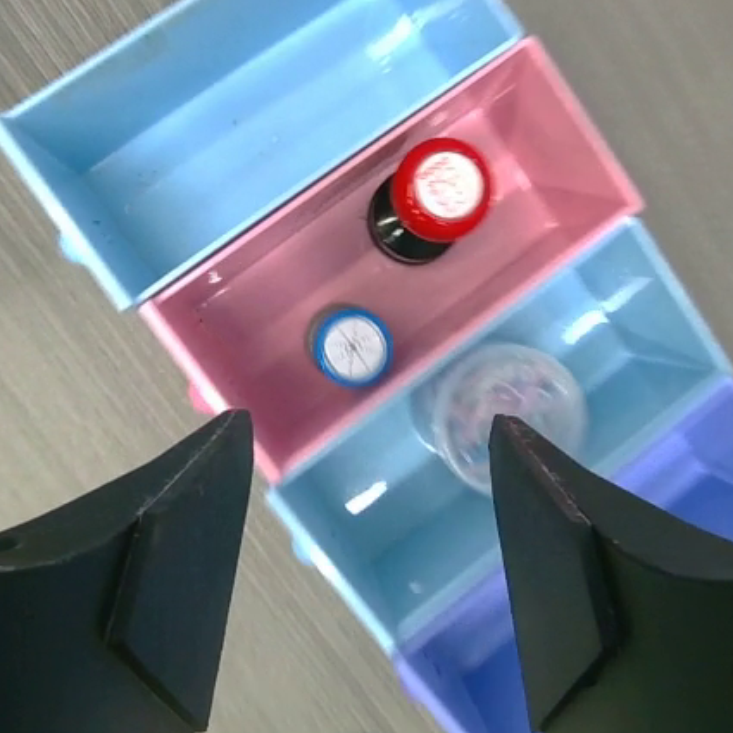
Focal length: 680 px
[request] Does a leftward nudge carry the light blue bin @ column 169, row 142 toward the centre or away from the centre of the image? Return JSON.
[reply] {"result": "away from the centre"}
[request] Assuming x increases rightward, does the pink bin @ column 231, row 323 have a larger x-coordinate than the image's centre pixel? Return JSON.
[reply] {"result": "no"}
